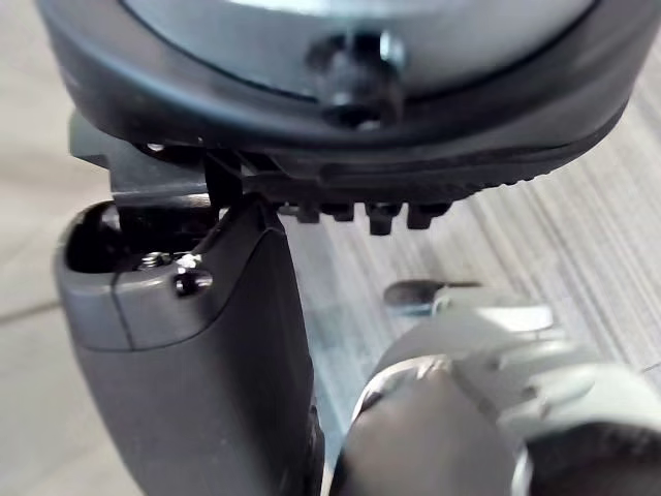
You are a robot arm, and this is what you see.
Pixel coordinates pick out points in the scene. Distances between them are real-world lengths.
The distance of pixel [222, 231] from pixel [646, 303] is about 764 millimetres.
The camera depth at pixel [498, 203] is 571 millimetres.
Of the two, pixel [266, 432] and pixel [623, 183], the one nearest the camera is pixel [266, 432].
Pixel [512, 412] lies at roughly 119 millimetres from the camera.
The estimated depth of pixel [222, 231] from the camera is 58 millimetres.
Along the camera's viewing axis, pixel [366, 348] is 626 millimetres out.
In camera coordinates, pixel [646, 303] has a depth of 552 millimetres.
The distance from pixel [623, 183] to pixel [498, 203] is 212 millimetres.
